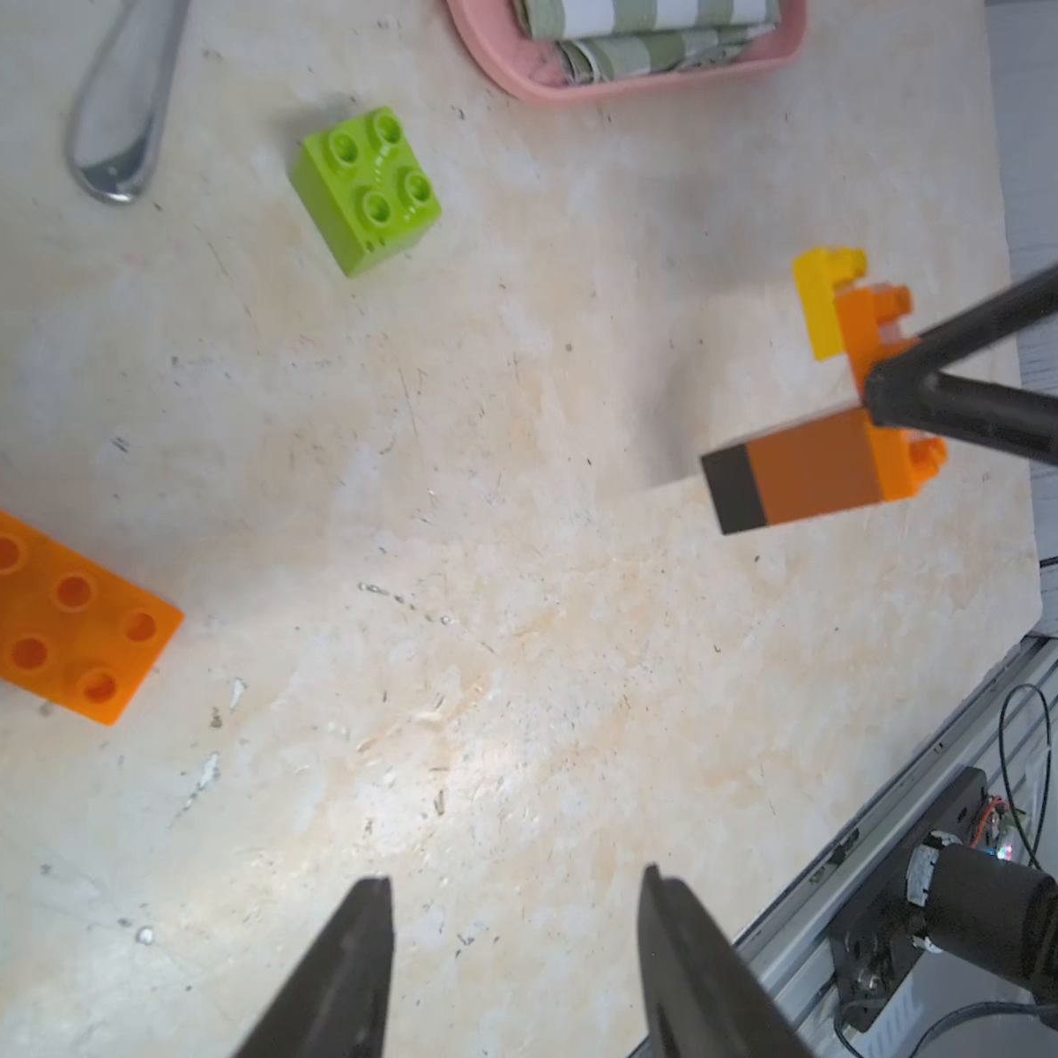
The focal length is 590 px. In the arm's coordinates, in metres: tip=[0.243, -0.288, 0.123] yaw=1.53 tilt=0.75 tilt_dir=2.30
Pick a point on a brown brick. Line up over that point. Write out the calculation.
Brown brick: pixel (815, 468)
Where the gripper would land: (310, 742)
Gap right in the image ≈ 0.144 m
Gap up in the image ≈ 0.082 m
Image right, in the arm's axes = (cos(yaw), sin(yaw)) = (cos(1.53), sin(1.53)) = (0.041, 0.999)
Image up, in the arm's axes = (-sin(yaw), cos(yaw)) = (-0.999, 0.041)
Move = gap right * image right + gap up * image up = 0.144 * (0.041, 0.999) + 0.082 * (-0.999, 0.041) = (-0.076, 0.147) m
Goal = tip + move = (0.243, -0.288) + (-0.076, 0.147) = (0.167, -0.141) m
Length of the move = sqrt((-0.076)^2 + 0.147^2) = 0.165 m
Lined up already (within 0.02 m)? 0.165 >= 0.02, so no
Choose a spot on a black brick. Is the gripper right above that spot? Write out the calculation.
Black brick: pixel (735, 490)
Where the gripper would land: (310, 742)
Gap right in the image ≈ 0.142 m
Gap up in the image ≈ 0.078 m
Image right, in the arm's axes = (cos(yaw), sin(yaw)) = (cos(1.53), sin(1.53)) = (0.041, 0.999)
Image up, in the arm's axes = (-sin(yaw), cos(yaw)) = (-0.999, 0.041)
Move = gap right * image right + gap up * image up = 0.142 * (0.041, 0.999) + 0.078 * (-0.999, 0.041) = (-0.072, 0.145) m
Goal = tip + move = (0.243, -0.288) + (-0.072, 0.145) = (0.171, -0.143) m
Length of the move = sqrt((-0.072)^2 + 0.145^2) = 0.162 m
Lined up (within 0.02 m)? 0.162 >= 0.02, so no
